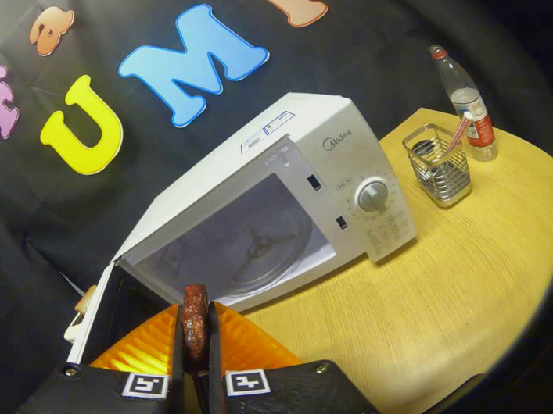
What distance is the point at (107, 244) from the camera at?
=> ~29.6 inches
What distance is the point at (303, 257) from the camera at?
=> ~15.5 inches
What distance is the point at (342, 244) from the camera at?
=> ~12.6 inches
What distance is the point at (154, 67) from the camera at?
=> ~21.5 inches
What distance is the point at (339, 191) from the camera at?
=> ~10.4 inches
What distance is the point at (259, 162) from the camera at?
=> ~10.0 inches
